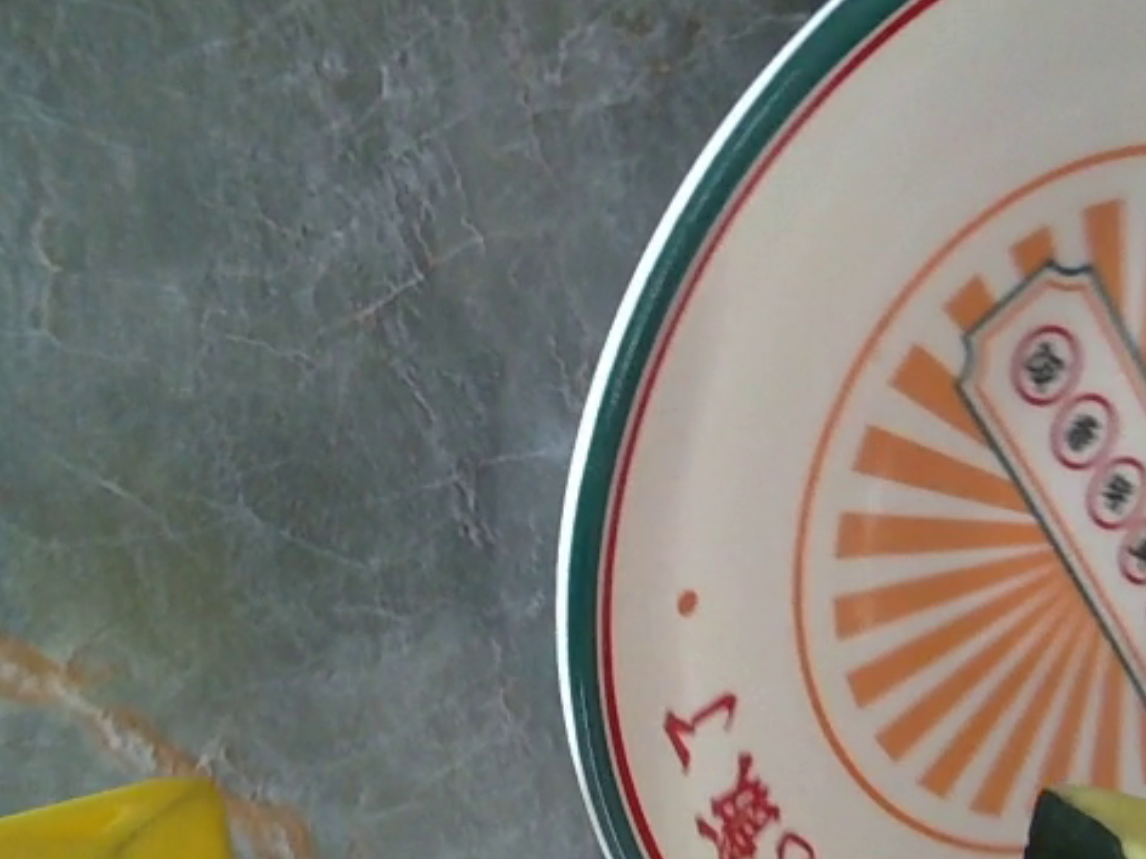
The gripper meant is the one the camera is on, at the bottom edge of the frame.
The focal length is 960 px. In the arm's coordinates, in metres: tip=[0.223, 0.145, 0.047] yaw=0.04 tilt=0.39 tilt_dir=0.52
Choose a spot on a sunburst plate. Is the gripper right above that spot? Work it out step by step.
Sunburst plate: pixel (982, 513)
Going straight down, the gripper lands at: (561, 744)
Error right in the image ≈ 0.068 m
Error up in the image ≈ 0.016 m
Image right, in the arm's axes = (cos(yaw), sin(yaw)) = (cos(0.04), sin(0.04)) = (0.999, 0.040)
Image up, in the arm's axes = (-sin(yaw), cos(yaw)) = (-0.040, 0.999)
Move = error right × image right + error up × image up = 0.068 × (0.999, 0.040) + 0.016 × (-0.040, 0.999) = (0.067, 0.019) m
Target = tip + move = (0.223, 0.145) + (0.067, 0.019) = (0.290, 0.164) m
Distance to move = √(0.067² + 0.019²) = 0.070 m
Lined up (within 0.02 m)? 0.070 ≥ 0.02, so no
